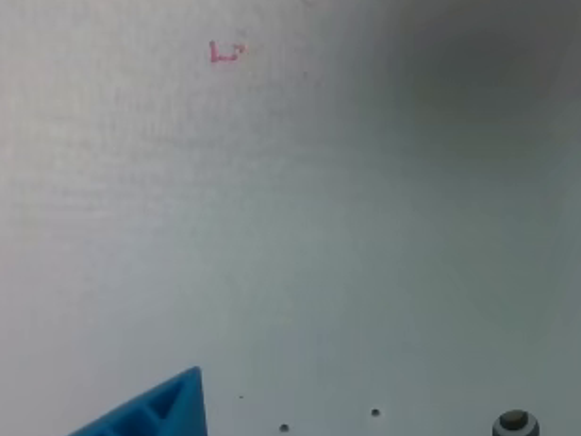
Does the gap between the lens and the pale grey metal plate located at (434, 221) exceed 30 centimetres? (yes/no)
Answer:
yes
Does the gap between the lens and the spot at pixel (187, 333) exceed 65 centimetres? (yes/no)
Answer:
no
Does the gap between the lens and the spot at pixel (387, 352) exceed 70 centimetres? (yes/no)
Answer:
no
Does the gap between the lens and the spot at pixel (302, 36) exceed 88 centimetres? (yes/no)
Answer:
no
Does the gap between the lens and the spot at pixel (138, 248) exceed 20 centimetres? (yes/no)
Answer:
yes
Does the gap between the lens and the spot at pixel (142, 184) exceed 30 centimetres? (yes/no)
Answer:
yes
